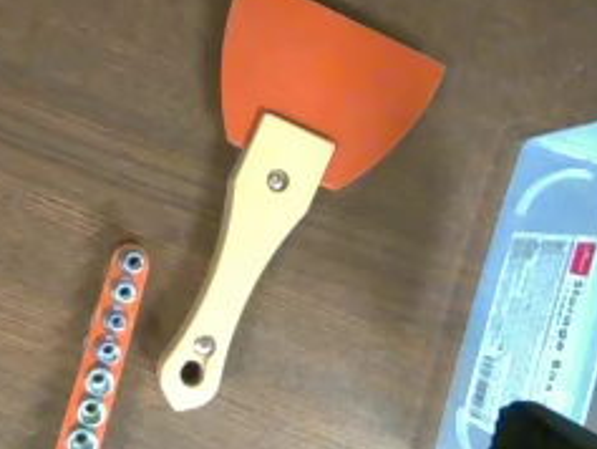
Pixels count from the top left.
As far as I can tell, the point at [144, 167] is 35 cm from the camera.
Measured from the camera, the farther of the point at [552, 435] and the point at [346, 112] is the point at [346, 112].
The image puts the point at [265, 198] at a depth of 35 cm.
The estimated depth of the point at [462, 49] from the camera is 39 cm.
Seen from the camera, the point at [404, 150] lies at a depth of 39 cm.
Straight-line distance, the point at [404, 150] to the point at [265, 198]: 7 cm.
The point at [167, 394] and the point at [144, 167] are 10 cm apart.
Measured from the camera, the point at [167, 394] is 34 cm away.
